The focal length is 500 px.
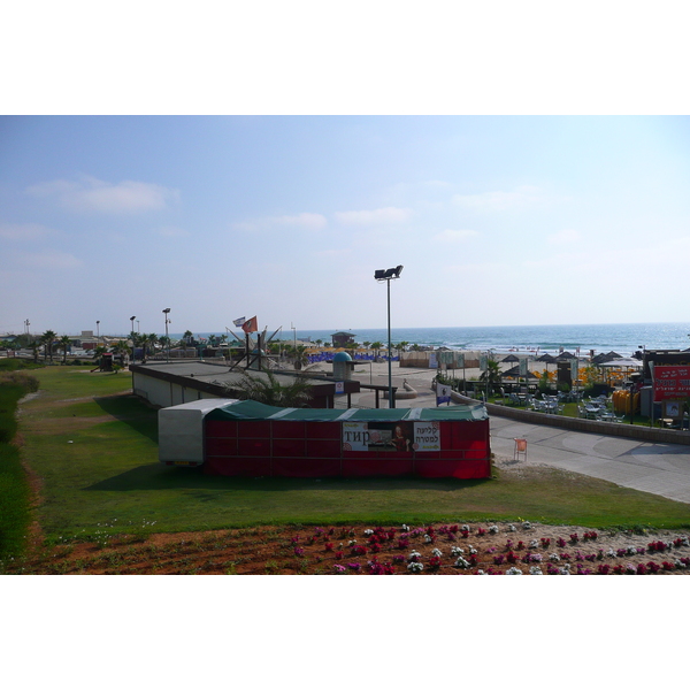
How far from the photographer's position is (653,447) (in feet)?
63.1

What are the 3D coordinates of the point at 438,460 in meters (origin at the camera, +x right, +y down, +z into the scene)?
(2.97, 3.66, 15.99)

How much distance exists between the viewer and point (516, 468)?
17.1 metres

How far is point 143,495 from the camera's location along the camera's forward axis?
1391cm

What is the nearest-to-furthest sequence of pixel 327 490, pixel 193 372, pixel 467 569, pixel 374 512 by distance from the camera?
1. pixel 467 569
2. pixel 374 512
3. pixel 327 490
4. pixel 193 372

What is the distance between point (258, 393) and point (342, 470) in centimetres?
623

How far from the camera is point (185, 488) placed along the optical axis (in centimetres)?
1477

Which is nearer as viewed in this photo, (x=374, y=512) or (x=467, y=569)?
(x=467, y=569)

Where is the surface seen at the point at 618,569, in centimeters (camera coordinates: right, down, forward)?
(452, 372, 835)

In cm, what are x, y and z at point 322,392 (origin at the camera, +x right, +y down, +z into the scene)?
(-98, 209, 2214)

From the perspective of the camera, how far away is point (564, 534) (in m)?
10.0

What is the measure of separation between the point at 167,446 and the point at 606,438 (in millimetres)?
17443

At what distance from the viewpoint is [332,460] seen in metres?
16.2

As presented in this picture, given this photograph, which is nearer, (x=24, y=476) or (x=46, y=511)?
(x=46, y=511)

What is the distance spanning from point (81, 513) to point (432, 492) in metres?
8.99

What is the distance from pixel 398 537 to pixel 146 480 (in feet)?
30.5

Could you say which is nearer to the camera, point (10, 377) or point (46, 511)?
point (46, 511)

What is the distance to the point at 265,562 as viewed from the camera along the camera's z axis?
8688mm

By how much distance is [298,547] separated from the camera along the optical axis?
9.29 m

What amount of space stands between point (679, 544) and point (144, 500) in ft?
39.8

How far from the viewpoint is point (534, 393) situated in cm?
3244

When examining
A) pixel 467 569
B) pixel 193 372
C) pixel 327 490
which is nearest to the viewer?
pixel 467 569

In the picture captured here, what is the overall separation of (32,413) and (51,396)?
945 cm
